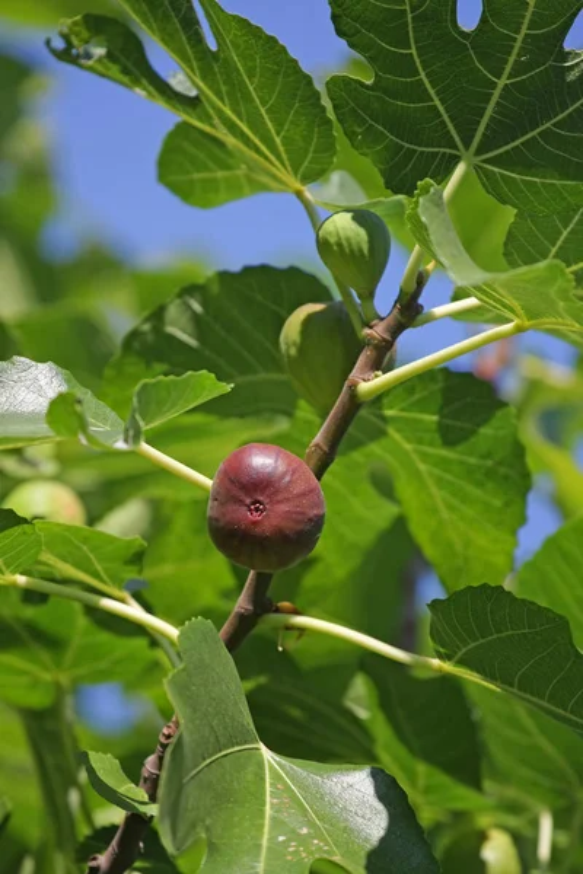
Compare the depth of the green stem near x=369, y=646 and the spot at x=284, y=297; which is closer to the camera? The closer one is the green stem near x=369, y=646.
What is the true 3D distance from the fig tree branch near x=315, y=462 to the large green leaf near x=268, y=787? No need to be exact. Approximately 13 cm.
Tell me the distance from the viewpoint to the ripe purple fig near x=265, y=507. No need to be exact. Looks like 68 cm.
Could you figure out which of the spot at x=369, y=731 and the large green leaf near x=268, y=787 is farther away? I think the spot at x=369, y=731.
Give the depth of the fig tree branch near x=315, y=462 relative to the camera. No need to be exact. Approximately 72 cm.
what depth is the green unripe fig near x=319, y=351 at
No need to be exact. I'd estimate 76 cm.
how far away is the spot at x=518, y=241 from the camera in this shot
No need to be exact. 76 cm from the camera.
